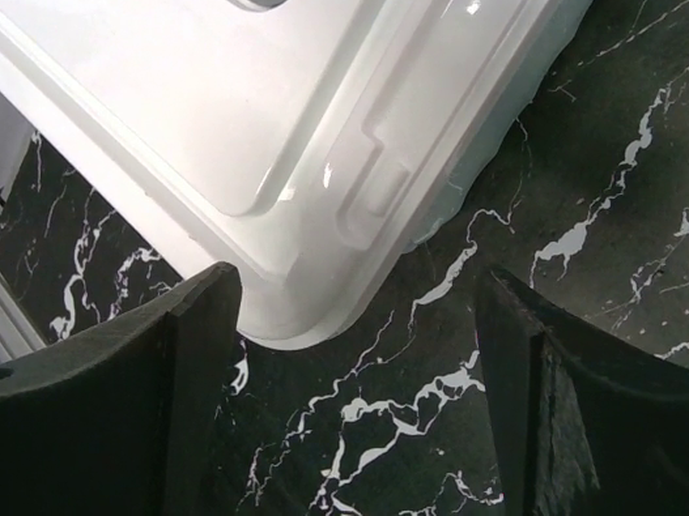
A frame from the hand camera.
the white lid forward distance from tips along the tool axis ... 4 cm.
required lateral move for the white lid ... Left.
